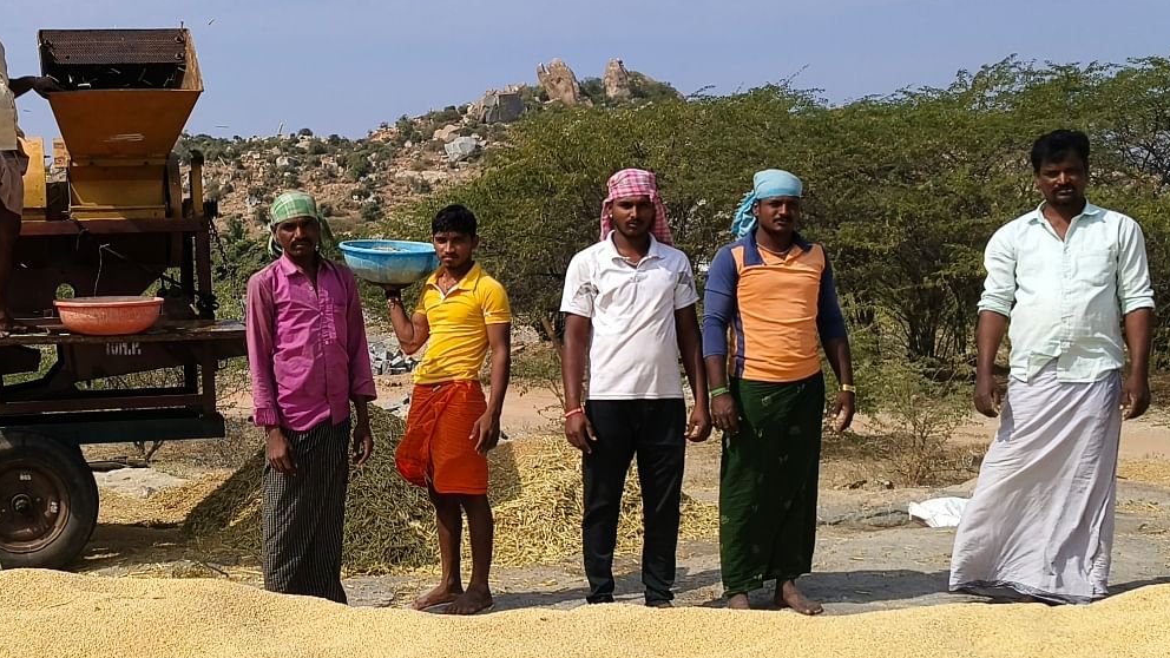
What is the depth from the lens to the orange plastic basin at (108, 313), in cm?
544.1
